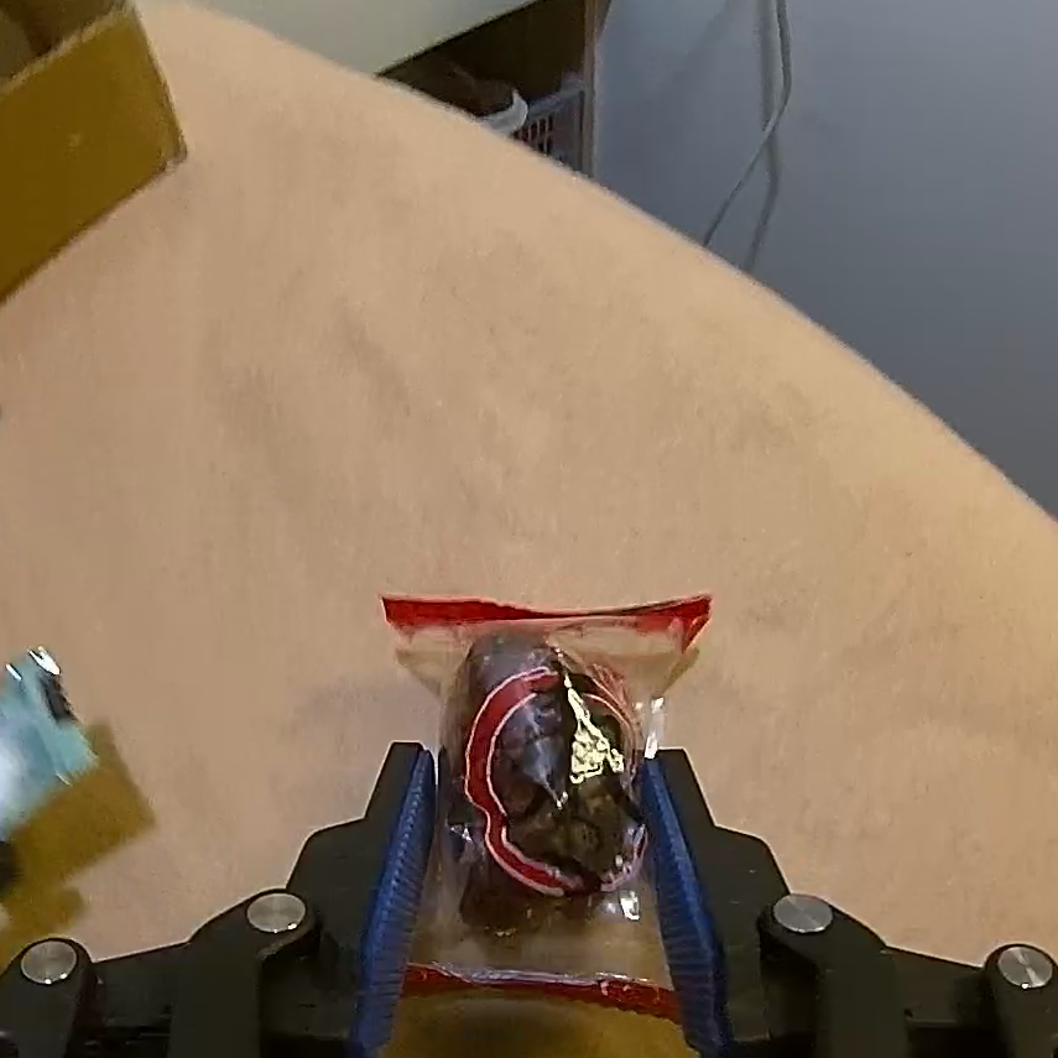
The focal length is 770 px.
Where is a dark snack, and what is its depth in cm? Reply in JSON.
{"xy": [540, 752], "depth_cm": 9.9}
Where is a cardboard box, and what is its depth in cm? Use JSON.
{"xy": [38, 93], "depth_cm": 15.0}
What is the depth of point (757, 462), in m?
0.155
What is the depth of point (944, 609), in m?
0.142
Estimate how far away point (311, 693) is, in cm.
14.0
